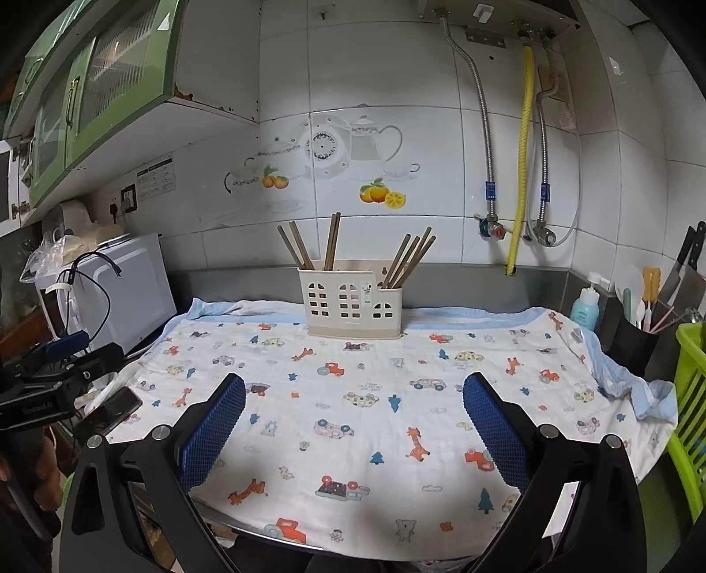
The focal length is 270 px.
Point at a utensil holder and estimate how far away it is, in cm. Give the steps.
Location: (347, 303)
Edges: (303, 299), (401, 299)
Size in the image = 401 - 303 = 98 px
Physical size ~ 19.0 cm
Depth = focal length * physical size / size in the image = 270 * 19.0 / 98 = 52.3 cm
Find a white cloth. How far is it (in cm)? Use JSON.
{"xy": [371, 460], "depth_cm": 28.5}
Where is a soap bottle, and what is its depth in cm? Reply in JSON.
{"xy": [584, 311], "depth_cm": 41.0}
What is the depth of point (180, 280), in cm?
68.2
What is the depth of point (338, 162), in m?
0.539
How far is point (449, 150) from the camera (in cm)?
49.5
